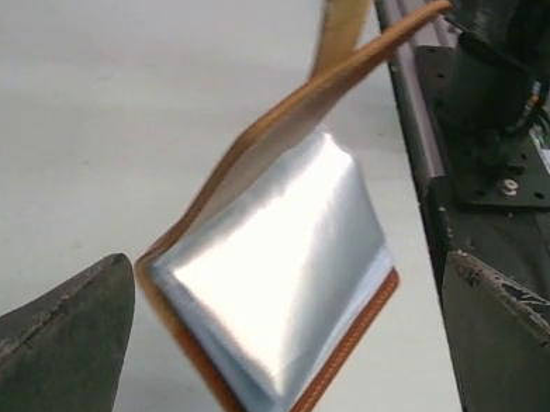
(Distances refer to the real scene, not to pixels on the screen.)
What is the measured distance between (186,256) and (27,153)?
28.3cm

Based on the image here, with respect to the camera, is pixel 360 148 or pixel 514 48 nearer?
pixel 514 48

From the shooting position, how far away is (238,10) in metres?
0.578

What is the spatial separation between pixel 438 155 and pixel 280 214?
263 millimetres

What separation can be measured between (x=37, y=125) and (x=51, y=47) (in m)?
0.110

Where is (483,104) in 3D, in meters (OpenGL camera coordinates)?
(0.147, 0.072, -0.420)

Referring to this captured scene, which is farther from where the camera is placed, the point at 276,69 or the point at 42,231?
the point at 276,69

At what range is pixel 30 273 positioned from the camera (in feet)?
1.125

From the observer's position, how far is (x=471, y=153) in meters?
0.421

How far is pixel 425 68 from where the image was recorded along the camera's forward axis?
49.7cm

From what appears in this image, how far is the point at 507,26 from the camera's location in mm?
360

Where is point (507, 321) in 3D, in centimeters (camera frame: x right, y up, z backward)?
(3.9, -2.0, -10.2)

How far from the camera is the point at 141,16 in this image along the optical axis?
558 millimetres

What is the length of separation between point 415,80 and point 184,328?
14.90 inches

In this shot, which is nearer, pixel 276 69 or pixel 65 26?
pixel 276 69

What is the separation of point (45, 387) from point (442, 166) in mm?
367

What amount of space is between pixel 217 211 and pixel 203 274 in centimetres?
2.0

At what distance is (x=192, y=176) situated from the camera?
40.7cm

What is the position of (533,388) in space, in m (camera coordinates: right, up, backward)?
(0.040, -0.028, -0.091)

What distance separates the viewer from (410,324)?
33.1cm

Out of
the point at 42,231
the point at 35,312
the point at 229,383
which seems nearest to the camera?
the point at 35,312

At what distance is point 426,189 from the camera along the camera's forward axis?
0.413m

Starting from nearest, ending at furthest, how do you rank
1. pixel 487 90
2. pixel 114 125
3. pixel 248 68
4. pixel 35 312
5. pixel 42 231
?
pixel 35 312 → pixel 42 231 → pixel 487 90 → pixel 114 125 → pixel 248 68
